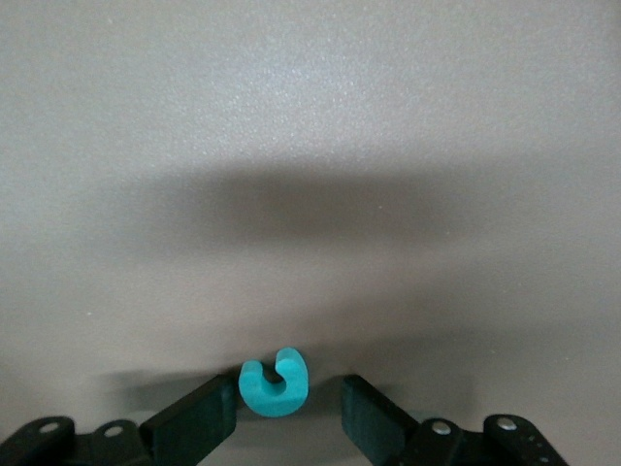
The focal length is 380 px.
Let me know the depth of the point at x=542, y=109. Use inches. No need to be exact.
5 in.
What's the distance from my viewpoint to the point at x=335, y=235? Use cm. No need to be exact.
13 cm.
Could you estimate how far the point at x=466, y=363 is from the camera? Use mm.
139 mm.
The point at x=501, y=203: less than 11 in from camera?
Yes.
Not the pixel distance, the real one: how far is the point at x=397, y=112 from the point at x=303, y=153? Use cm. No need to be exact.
3 cm.
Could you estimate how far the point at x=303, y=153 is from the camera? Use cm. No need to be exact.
12 cm.
